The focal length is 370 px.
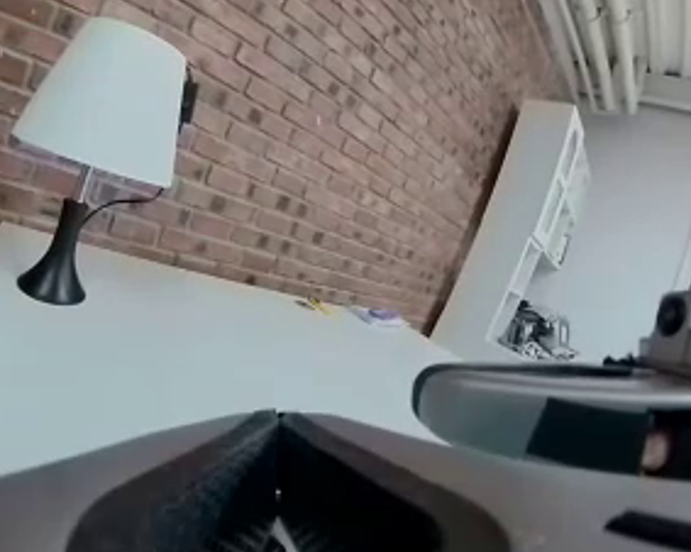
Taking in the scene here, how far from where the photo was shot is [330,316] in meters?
1.025

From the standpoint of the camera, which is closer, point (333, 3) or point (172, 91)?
point (172, 91)

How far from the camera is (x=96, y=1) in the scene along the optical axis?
481mm

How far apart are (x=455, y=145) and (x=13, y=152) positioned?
5.044ft

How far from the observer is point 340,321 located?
101.1 centimetres

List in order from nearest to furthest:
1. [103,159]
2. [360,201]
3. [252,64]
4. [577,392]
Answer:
[577,392] → [103,159] → [252,64] → [360,201]

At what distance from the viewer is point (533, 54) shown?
180.2 centimetres

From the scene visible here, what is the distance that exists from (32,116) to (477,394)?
0.467 m

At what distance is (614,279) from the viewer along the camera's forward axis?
232.2 centimetres

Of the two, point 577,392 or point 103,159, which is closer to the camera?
point 577,392

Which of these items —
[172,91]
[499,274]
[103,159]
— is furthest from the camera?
[499,274]

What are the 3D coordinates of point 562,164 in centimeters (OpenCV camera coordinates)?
(107.2, -50.5, 167.0)

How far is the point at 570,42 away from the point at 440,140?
146.5 centimetres

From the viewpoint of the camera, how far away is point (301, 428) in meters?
0.103

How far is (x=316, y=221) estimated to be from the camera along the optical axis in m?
1.120

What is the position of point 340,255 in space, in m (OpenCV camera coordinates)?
(-0.015, -0.070, 1.261)

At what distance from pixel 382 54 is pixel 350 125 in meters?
0.259

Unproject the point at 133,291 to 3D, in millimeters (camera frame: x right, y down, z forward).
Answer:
(-362, 36, 570)

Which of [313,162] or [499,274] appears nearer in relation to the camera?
[313,162]

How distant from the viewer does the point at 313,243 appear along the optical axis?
3.765 feet

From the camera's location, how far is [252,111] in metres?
0.825

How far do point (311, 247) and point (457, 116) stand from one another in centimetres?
87.2

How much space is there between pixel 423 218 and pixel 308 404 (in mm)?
1168
